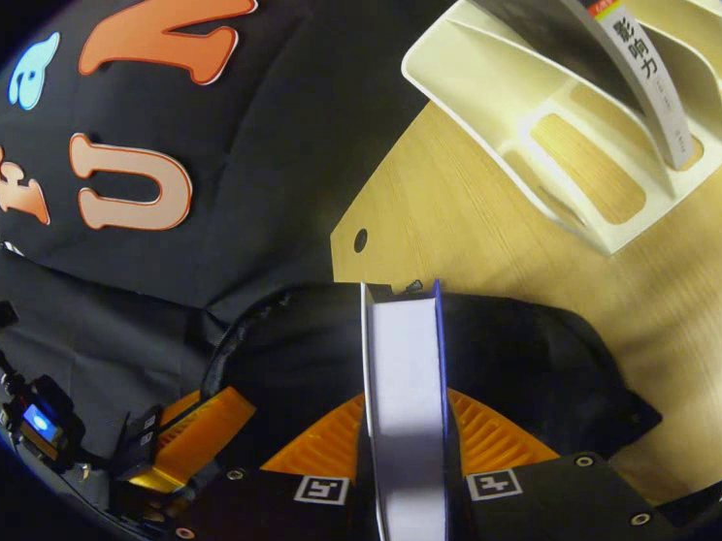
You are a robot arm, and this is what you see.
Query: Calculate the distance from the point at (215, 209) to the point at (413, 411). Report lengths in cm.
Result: I'd say 63.4 centimetres.
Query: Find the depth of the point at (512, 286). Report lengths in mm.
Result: I'd estimate 311 millimetres.
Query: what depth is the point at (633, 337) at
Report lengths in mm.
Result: Around 184 millimetres.
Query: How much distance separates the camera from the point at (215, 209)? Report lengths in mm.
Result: Looks like 609 millimetres.
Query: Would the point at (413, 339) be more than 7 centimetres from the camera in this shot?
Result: yes
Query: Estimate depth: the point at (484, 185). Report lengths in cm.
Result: About 36.6 centimetres from the camera.
